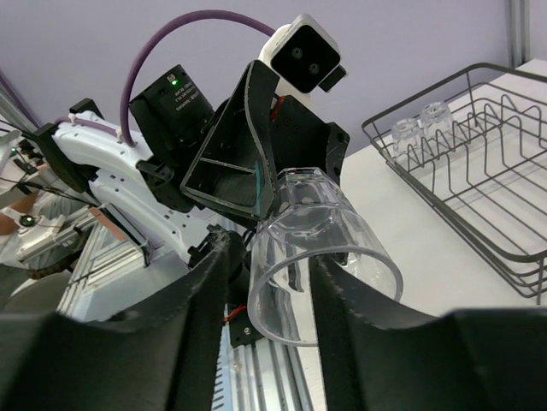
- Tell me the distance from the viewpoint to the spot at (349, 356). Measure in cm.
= 7
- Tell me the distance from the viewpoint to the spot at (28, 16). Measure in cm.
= 59
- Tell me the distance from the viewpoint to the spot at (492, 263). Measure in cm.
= 44
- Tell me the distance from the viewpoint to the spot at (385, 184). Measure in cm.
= 65
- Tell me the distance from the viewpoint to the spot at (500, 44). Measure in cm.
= 76
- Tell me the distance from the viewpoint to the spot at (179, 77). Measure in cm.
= 28
